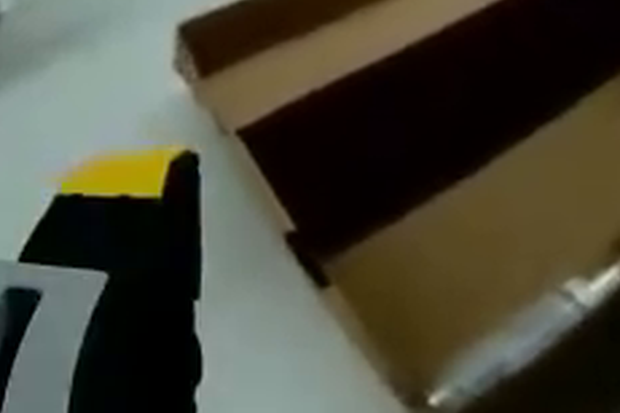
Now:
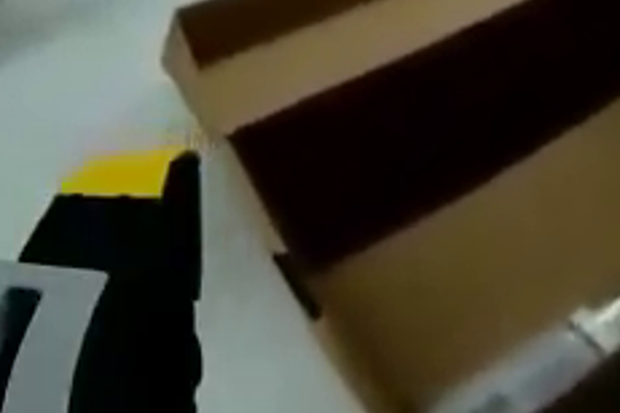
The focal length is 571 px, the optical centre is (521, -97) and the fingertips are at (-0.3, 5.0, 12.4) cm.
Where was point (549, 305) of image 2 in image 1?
[543, 275]
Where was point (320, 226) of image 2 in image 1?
[326, 211]
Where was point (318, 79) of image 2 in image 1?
[317, 77]
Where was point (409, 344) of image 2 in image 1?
[415, 315]
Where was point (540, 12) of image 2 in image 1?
[520, 6]
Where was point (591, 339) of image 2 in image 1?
[582, 304]
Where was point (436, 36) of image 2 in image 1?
[424, 31]
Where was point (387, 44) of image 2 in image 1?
[380, 41]
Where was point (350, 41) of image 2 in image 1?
[345, 42]
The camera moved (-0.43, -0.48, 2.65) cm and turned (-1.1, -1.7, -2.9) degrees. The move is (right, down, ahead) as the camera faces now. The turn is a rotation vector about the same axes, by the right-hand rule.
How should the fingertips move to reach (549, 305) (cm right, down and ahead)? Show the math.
In image 1: (543, 275)
Lens distortion: too large to triangulate
Depth ~ 21.7 cm
Right of the camera ~ 1.3 cm
Down from the camera ~ 18.7 cm
Offset = (right, down, depth) - fingertips = (1.3, 18.7, 21.7) - (-0.3, 5.0, 12.4) = (1.6, 13.7, 9.3) cm
Between the fingers? no
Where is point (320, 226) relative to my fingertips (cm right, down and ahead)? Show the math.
In image 1: (326, 211)
Lens distortion: too large to triangulate
Depth ~ 23.7 cm
Right of the camera ~ -9.9 cm
Down from the camera ~ 16.0 cm
Offset = (right, down, depth) - fingertips = (-9.9, 16.0, 23.7) - (-0.3, 5.0, 12.4) = (-9.6, 11.0, 11.3) cm
Between the fingers? no
